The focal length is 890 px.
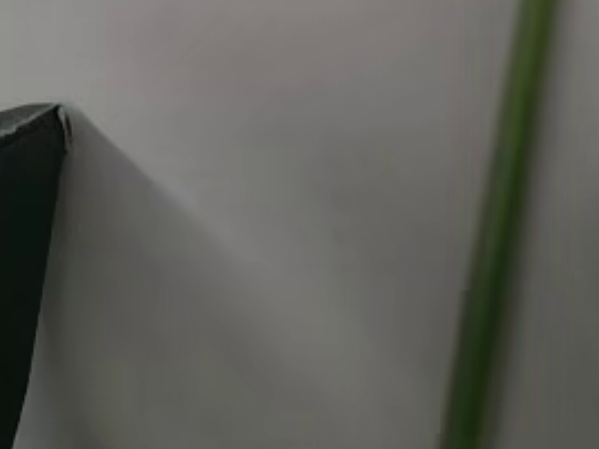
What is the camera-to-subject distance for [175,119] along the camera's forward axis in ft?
0.334

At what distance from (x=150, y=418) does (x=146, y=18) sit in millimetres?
45

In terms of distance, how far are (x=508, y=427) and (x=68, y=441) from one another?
0.153 feet

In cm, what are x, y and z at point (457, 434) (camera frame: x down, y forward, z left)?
(2.2, 9.8, -1.7)

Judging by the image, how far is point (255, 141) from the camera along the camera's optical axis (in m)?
0.101

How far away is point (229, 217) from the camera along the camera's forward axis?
101 millimetres

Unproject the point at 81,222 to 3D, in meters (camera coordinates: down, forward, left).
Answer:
(0.000, 0.101, 0.025)

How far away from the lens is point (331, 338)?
0.325 ft

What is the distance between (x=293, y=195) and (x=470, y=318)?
0.077 feet

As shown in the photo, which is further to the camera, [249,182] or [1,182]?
[249,182]

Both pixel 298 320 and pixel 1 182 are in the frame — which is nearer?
pixel 1 182

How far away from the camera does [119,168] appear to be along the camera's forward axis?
0.102 metres

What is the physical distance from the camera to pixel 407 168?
0.329ft

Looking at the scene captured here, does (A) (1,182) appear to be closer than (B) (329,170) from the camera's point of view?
Yes

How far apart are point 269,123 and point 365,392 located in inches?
1.23

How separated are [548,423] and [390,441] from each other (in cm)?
1.7

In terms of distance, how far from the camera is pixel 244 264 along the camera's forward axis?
0.100m

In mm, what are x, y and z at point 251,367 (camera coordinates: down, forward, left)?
(15, 99, 5)

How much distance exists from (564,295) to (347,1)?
0.135 feet

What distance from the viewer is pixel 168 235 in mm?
101

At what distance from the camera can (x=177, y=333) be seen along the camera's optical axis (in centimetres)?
10.0
